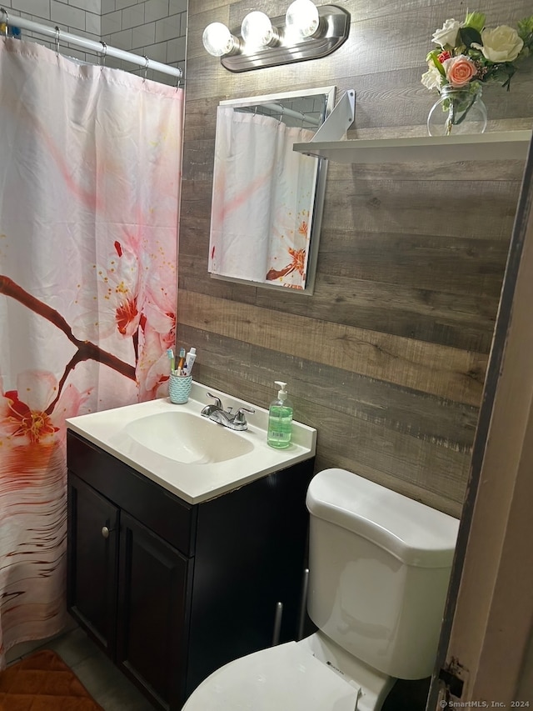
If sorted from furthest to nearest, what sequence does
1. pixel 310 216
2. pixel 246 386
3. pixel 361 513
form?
pixel 246 386
pixel 310 216
pixel 361 513

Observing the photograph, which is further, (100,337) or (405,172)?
(100,337)

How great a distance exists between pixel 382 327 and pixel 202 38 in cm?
116

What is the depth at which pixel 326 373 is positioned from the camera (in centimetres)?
160

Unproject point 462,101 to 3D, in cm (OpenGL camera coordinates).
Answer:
(43, 56, -116)

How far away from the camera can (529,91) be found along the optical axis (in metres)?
1.15

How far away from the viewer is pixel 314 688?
4.21 feet

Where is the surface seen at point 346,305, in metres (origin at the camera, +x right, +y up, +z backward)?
(0.23, 0.15, -1.53)

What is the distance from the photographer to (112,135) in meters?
1.75

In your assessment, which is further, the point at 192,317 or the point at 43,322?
the point at 192,317

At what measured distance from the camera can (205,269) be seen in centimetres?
195

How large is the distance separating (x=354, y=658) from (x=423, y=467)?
0.53 m

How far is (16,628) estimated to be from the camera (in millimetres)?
1876

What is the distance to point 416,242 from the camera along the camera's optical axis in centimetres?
136

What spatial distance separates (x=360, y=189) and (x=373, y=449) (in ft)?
2.41

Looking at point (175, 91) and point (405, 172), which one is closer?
point (405, 172)

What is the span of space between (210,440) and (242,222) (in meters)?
0.75

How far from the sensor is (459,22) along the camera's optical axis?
1220 millimetres

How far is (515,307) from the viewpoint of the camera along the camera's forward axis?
0.45m

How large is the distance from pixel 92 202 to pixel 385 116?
3.20 feet

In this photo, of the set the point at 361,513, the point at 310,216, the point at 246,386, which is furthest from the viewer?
the point at 246,386

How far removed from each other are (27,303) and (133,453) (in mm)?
601

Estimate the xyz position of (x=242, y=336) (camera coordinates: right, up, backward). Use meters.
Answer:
(-0.08, 0.07, -1.84)
